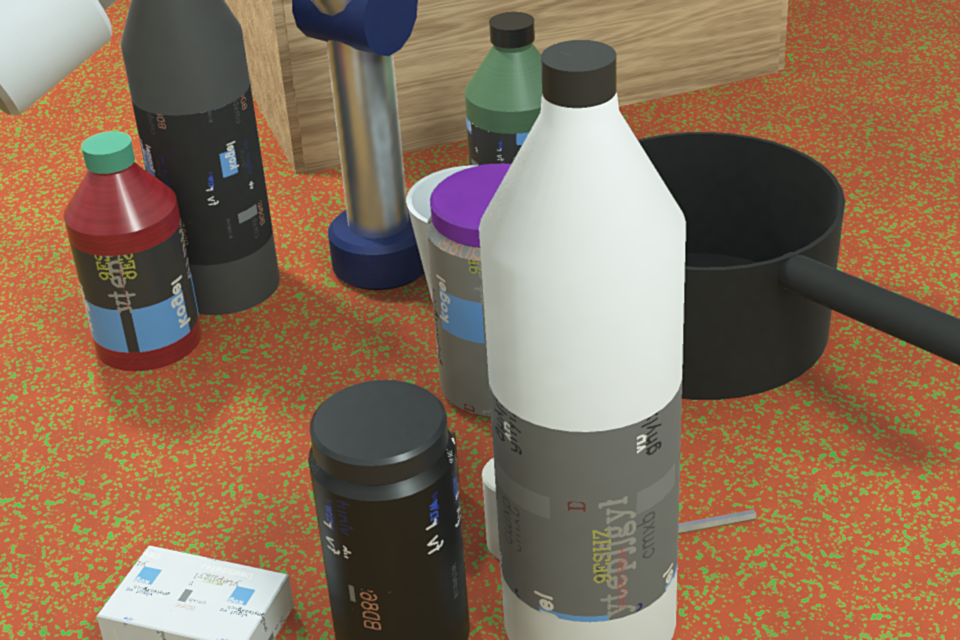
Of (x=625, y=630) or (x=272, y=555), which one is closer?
(x=625, y=630)

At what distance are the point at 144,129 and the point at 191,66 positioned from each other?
0.06m

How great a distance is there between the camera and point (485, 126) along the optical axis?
1.02 m

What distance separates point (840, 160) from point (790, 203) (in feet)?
0.60

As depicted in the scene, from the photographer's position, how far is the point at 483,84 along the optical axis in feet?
3.34

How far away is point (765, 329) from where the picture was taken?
2.955ft

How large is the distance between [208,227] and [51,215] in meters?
0.22

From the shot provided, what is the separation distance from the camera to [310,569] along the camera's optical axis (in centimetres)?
82.3

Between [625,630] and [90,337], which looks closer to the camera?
[625,630]

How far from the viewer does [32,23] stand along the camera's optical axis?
664mm

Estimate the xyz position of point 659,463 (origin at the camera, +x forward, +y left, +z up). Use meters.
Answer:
(0.687, -0.081, -0.064)

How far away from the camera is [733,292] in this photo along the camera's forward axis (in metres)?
0.88

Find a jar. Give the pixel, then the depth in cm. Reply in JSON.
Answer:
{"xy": [389, 514], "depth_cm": 68.5}

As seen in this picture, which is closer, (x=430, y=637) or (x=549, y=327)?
(x=549, y=327)

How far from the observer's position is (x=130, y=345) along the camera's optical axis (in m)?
0.97

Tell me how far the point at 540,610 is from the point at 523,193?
0.22 meters

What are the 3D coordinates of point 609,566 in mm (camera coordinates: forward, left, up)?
(705, -60, -114)

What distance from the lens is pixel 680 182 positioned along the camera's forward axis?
1027 mm
